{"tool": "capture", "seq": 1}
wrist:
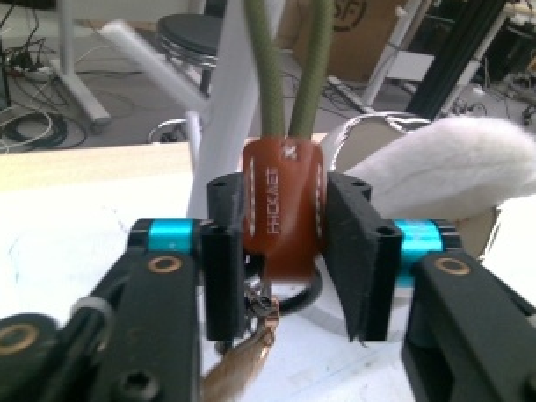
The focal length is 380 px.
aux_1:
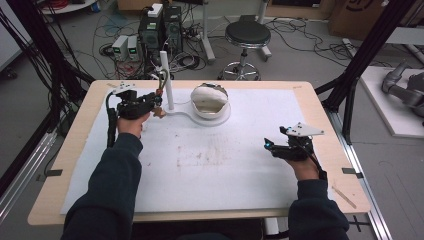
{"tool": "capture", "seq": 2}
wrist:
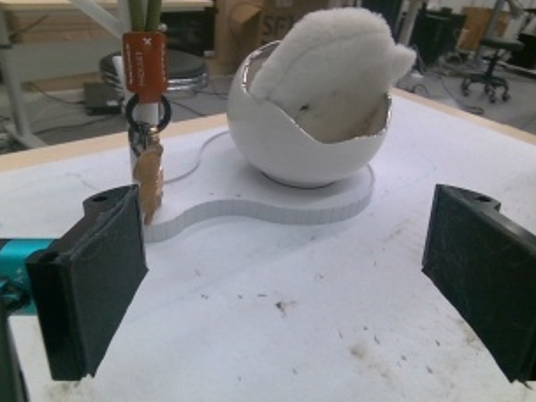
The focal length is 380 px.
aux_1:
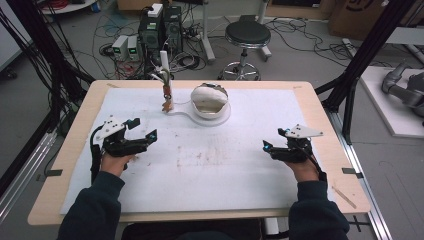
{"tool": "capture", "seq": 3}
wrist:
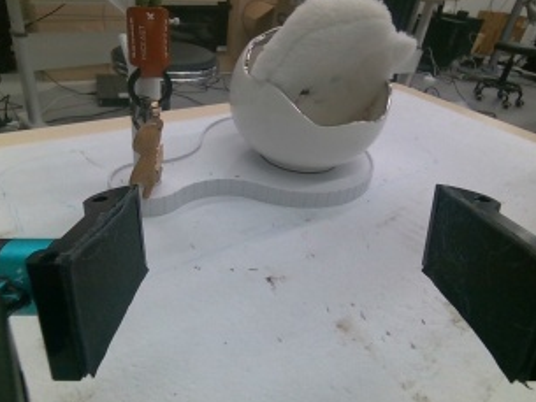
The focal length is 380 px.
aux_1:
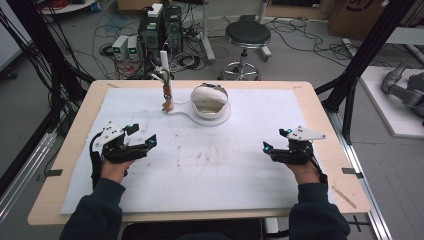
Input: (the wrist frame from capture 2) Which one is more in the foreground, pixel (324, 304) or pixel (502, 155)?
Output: pixel (324, 304)
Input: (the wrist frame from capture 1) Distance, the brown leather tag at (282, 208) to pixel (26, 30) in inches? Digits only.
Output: 90.5
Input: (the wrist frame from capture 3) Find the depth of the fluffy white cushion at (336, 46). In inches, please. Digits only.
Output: 10.4
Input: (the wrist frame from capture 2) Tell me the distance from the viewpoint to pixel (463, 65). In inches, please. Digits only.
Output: 144.5
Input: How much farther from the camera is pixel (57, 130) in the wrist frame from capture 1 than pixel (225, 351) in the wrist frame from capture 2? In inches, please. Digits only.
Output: 45.1
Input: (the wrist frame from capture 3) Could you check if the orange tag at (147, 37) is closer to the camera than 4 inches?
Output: No.
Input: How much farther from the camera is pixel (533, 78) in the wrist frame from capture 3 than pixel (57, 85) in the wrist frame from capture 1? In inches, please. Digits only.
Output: 84.9
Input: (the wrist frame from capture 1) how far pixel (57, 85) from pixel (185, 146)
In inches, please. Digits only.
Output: 58.8
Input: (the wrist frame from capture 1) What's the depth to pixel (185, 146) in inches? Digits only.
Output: 15.1
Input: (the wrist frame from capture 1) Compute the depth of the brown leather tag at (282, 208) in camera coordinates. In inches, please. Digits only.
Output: 3.9
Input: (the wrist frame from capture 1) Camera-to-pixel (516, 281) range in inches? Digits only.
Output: 14.7
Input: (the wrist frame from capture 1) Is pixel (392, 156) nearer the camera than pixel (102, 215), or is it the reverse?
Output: pixel (392, 156)
